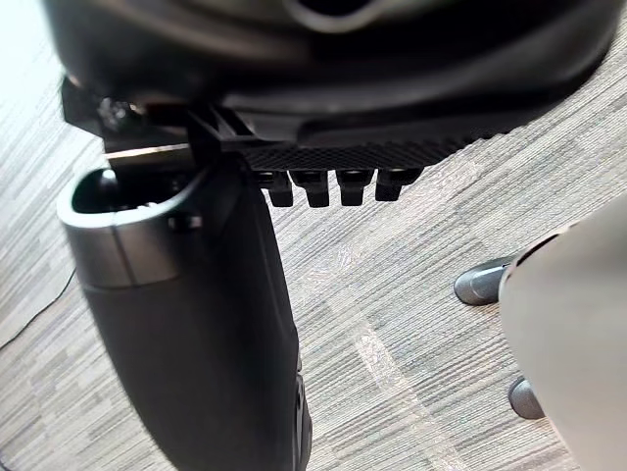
(1) 11 in: is the spot at pixel <411, 444> farther than that from the camera? (yes/no)
Solution: yes
(2) What's the distance to the spot at pixel <511, 233> from the camera position?
Solution: about 19.8 in
(3) Looking at this photo, would you say the spot at pixel <429, 222> is nearer to the camera than the spot at pixel <48, 187>? (yes/no)
Solution: yes
(4) Tell me which of the spot at pixel <18, 352> and the spot at pixel <71, 415> is more distant from the lens.
Solution: the spot at pixel <18, 352>
(5) Tell me the distance from the camera to the spot at pixel <19, 382>.
Solution: about 39.0 in
(6) How far is the spot at pixel <48, 187> to the spot at pixel <429, 222>?
Solution: about 48.8 in
(7) Can you measure the spot at pixel <18, 352> to the spot at pixel <19, 382>?
Solution: about 4.0 in
